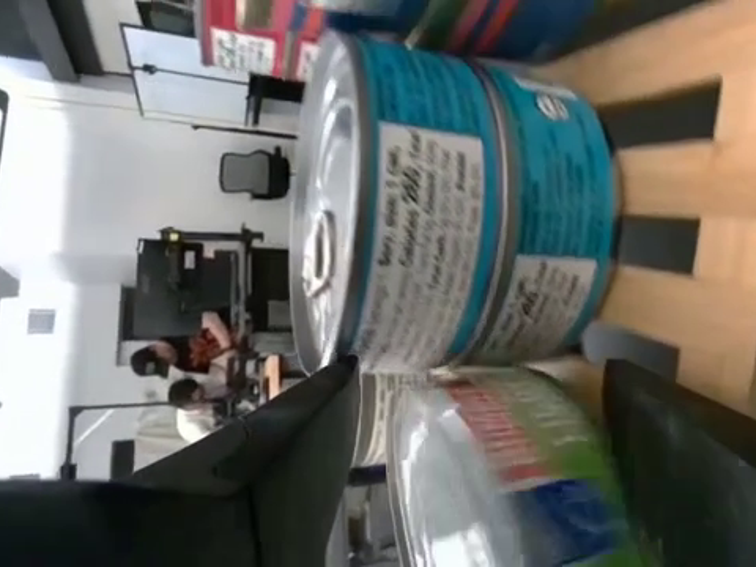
Question: What vertical correction in the tool frame aligns the tool tip with the tin lid at <329, 172>? Report lengths in cm. Answer in JSON. Count up as positive.
Answer: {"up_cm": 3.9}

Question: need to line up on the can at <455, 202>, how much each way
Report lengths in cm. Answer in JSON. Positive means left and up.
Answer: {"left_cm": 0.7, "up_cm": 3.6}

Question: In the direction the gripper is pointing, how far off is the tin lid at <329, 172>? Report lengths in cm. Answer in JSON.
Answer: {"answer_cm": 3.2}

Question: find the forward offset of the can at <455, 202> from the fingertips along the gripper's axis
Report lengths in cm. Answer in JSON.
Answer: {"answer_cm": 0.8}

